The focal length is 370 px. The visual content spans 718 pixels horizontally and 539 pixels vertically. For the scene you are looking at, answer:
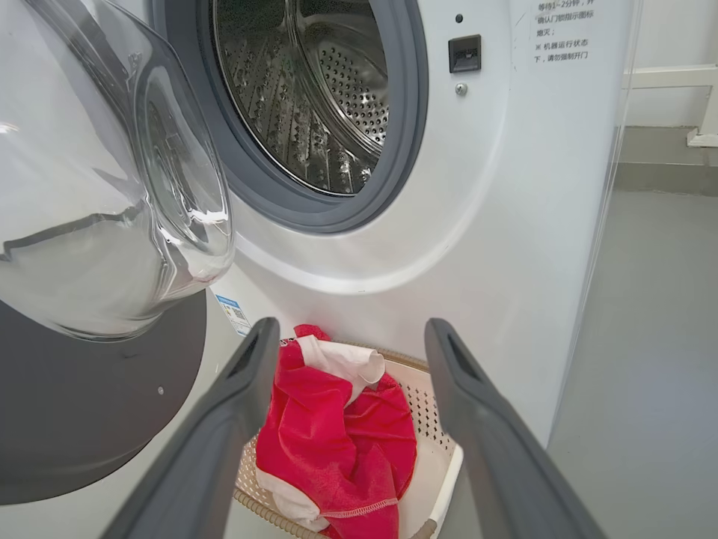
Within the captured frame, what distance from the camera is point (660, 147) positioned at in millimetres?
923

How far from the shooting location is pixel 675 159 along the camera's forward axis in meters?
0.872

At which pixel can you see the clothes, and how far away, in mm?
(332,442), 433 mm

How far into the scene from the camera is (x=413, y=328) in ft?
1.449

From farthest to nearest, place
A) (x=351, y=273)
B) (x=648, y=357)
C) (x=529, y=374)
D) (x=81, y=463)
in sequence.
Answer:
(x=648, y=357), (x=351, y=273), (x=529, y=374), (x=81, y=463)

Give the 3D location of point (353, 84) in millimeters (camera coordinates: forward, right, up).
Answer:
(656, -10, 333)

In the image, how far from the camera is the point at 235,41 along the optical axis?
1.643 feet

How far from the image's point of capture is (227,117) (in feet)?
1.612

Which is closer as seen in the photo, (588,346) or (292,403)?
(292,403)

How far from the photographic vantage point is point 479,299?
14.33 inches

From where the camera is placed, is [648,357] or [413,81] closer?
[413,81]

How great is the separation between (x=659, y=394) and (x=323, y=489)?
0.475m

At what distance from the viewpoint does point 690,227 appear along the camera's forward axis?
0.791 m

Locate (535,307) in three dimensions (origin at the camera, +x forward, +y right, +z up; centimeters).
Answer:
(33.5, 15.8, -3.4)

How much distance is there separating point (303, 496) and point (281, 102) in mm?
596

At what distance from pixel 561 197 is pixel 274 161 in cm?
39.2

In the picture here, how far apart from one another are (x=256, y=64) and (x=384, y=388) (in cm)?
53.8

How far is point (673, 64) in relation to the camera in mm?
891
